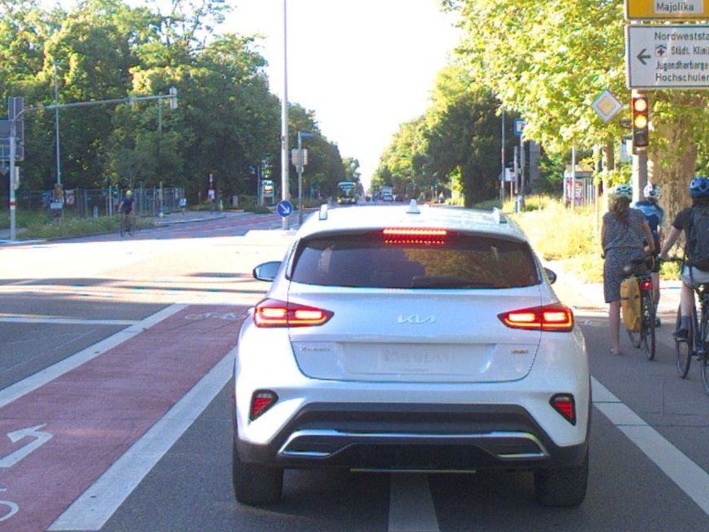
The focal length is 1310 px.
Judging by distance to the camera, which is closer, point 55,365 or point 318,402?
point 318,402

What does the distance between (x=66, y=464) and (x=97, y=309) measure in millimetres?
10429

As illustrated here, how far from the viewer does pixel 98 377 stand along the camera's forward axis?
37.6 ft

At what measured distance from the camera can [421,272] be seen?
6218 mm

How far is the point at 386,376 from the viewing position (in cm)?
611

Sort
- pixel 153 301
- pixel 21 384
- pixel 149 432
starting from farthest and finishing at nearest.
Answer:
1. pixel 153 301
2. pixel 21 384
3. pixel 149 432

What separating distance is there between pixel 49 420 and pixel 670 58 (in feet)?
50.2

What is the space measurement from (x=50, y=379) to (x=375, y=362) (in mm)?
5933

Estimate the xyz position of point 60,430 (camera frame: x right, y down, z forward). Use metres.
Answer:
(-1.95, 1.04, 8.92)

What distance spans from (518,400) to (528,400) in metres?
0.05

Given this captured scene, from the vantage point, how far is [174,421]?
366 inches

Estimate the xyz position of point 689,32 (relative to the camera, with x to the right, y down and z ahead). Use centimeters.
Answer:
(570, -379, 2193)

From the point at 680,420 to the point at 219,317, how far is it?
8.74 meters

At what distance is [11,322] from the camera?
639 inches

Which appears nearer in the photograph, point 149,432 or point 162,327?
point 149,432

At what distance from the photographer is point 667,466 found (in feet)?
25.4

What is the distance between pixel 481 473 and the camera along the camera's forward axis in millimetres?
6195

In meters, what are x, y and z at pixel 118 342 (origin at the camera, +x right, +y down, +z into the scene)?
(-2.52, 0.77, 14.31)

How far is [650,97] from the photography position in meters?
25.4

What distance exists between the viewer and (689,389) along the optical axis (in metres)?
11.0

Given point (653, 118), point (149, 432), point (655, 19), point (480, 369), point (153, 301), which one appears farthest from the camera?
point (653, 118)

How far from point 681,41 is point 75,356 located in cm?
1296

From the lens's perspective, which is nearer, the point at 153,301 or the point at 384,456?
the point at 384,456
